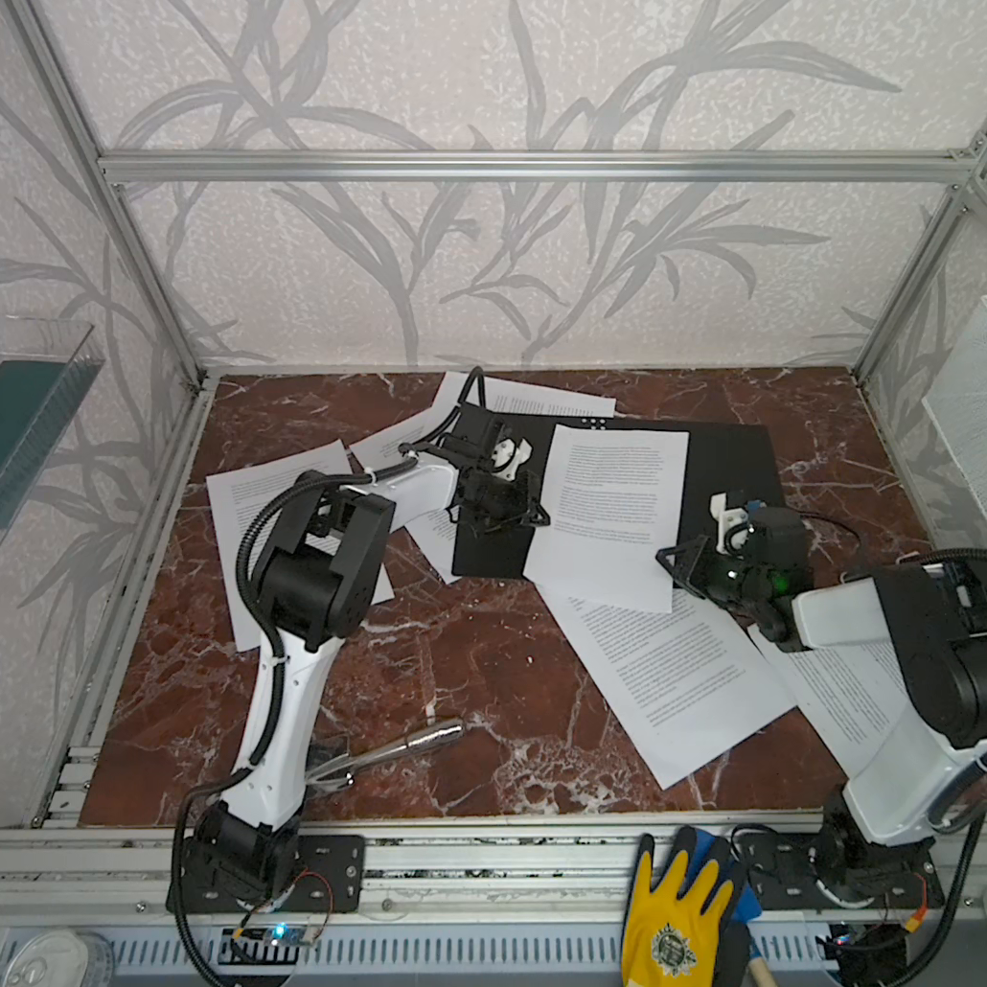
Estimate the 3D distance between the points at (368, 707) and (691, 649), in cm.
42.1
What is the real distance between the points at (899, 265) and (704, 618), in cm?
65.2
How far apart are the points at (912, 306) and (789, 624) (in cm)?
67.2
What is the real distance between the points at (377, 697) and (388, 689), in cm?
1.7
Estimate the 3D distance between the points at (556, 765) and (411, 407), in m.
0.601
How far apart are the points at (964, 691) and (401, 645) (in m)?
0.638
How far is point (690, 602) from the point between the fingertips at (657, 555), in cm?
7.6
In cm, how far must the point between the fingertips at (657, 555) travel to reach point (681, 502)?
8.9
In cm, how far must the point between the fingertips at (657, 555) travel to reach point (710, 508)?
10.0
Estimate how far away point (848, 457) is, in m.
1.128
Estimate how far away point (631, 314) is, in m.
1.202
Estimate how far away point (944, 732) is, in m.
0.502
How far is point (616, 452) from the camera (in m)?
1.107
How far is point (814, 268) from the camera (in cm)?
113.4
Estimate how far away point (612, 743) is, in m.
0.849
